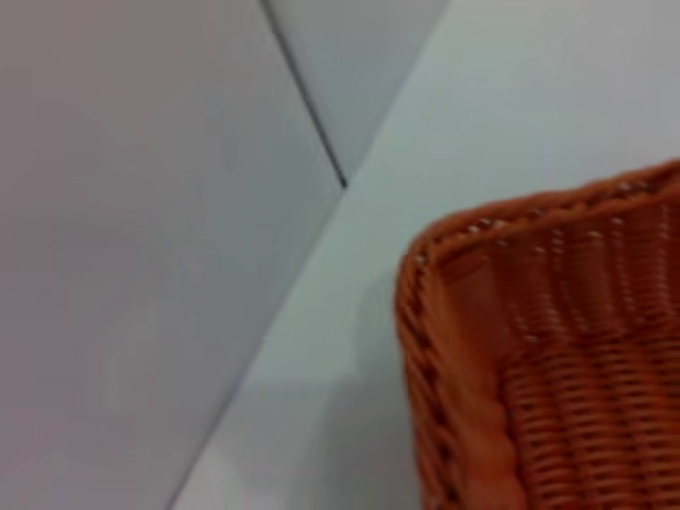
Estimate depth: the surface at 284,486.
Approximately 34.6 centimetres.
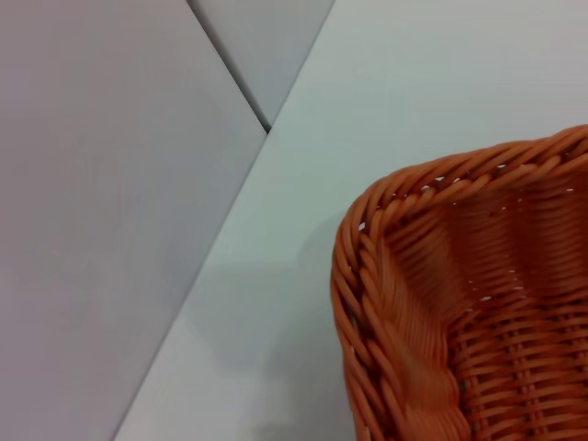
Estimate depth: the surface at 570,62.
Approximately 31.1 centimetres.
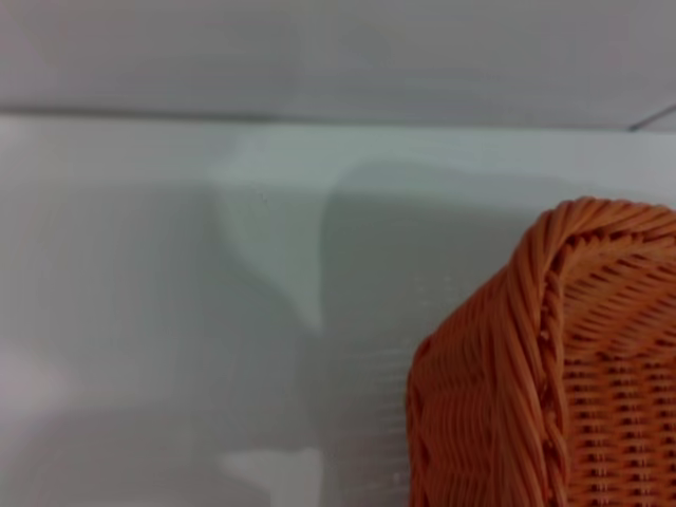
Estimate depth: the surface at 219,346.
Approximately 27.8 centimetres.
